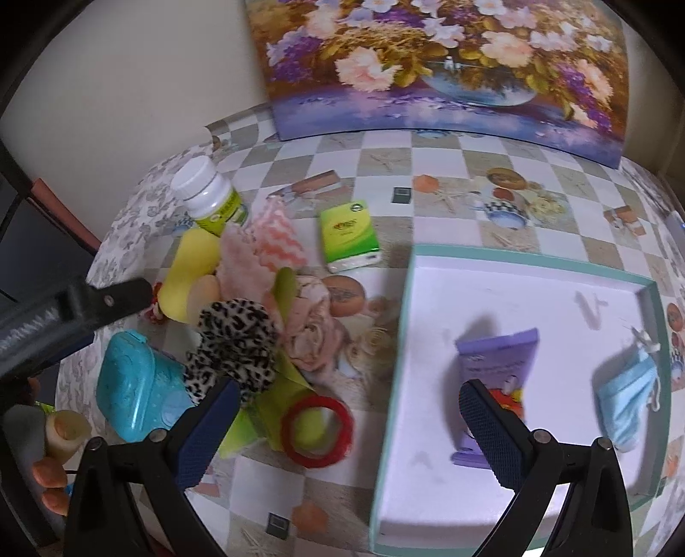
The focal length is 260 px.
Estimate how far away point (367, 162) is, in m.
0.299
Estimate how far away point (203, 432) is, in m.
0.071
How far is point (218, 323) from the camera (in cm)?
14.4
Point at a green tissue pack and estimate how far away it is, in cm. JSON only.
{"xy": [349, 242], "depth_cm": 22.4}
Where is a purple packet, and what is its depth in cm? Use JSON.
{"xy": [495, 369], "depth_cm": 15.0}
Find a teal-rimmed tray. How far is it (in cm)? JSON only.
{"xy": [405, 326], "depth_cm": 18.1}
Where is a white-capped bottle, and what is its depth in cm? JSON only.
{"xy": [210, 195], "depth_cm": 22.6}
